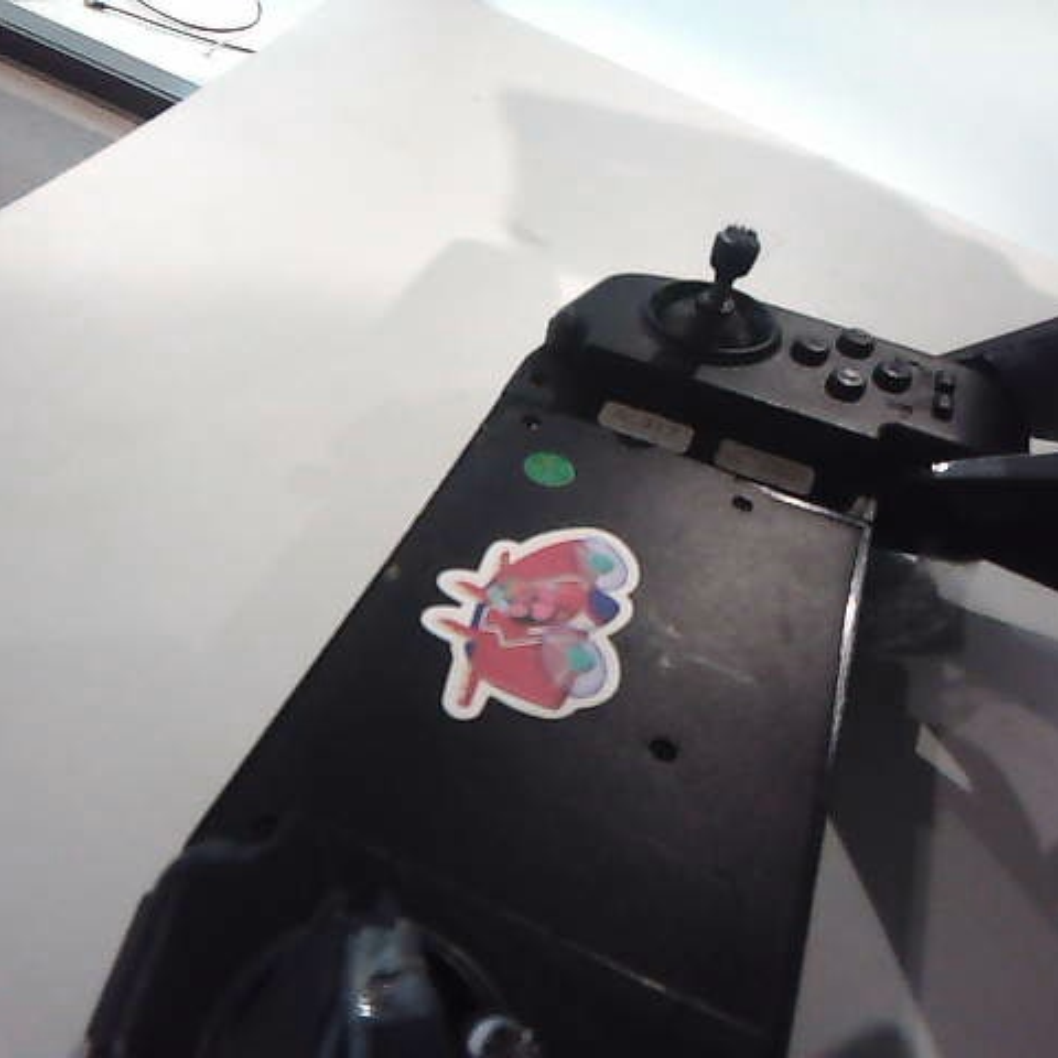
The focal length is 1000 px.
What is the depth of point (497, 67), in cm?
38.7
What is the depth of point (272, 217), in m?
0.279
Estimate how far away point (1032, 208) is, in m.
0.483
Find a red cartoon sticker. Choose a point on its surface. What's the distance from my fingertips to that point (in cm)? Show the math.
Where the fingertips would meet: pixel (357, 932), depth ≈ 9.5 cm
Red cartoon sticker: pixel (547, 600), depth ≈ 17.1 cm
Ahead = object depth - fingertip depth = 17.1 - 9.5 = 7.6 cm
Right of the fingertips ≈ 2.5 cm
Down from the fingertips ≈ -2.6 cm
Distance = sqrt(ahead^2 + right^2 + down^2) = sqrt(7.6^2 + 2.5^2 + (-2.6)^2) = 8.4 cm
